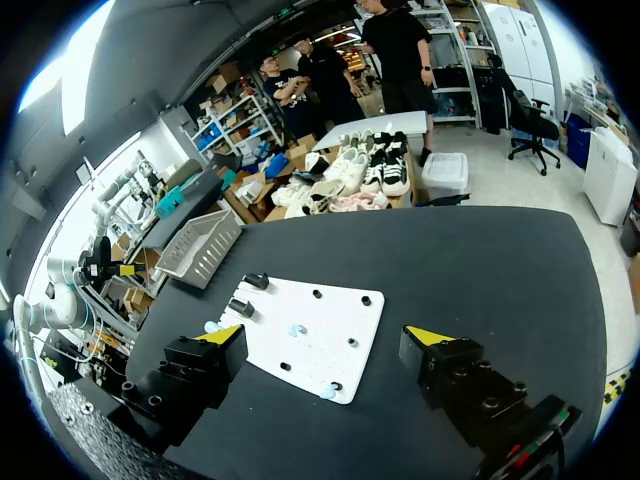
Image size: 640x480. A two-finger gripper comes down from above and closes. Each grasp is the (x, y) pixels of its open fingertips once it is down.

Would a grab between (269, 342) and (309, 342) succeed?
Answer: No

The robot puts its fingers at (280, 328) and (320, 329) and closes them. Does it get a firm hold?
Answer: Yes

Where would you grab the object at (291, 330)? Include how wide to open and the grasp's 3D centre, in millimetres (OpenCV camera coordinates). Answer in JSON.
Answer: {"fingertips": [[296, 351], [300, 313]], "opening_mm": 60, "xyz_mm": [-37, 117, 289]}

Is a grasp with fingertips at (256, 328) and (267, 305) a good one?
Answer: No

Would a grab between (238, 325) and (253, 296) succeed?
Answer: Yes

